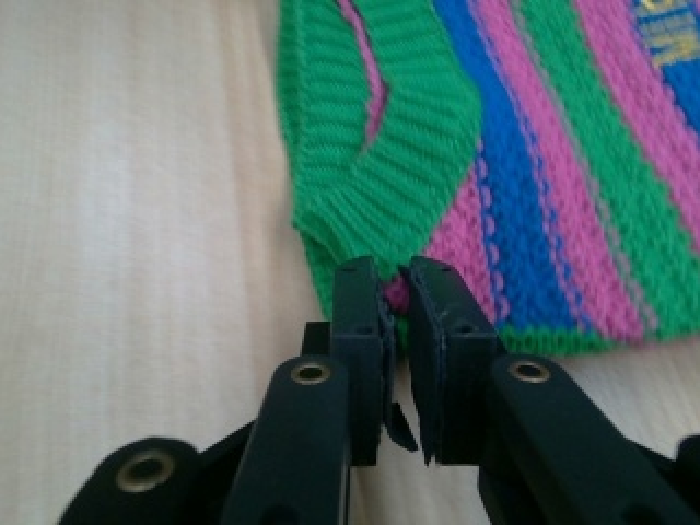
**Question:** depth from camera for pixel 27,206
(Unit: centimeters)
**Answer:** 12.2 centimetres

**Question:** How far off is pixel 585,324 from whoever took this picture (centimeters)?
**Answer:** 9.7 centimetres

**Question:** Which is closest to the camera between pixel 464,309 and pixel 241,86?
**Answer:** pixel 464,309

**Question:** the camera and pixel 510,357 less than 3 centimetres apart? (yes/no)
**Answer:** no

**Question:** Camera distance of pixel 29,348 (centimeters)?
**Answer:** 11.0 centimetres

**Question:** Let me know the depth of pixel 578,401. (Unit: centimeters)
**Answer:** 6.1 centimetres

